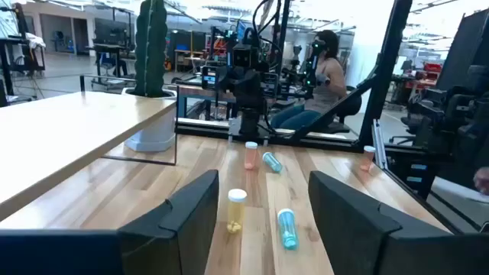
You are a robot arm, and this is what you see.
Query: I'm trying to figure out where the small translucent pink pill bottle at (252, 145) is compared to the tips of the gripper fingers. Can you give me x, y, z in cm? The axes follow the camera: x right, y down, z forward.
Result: [0.4, -0.6, 44.8]
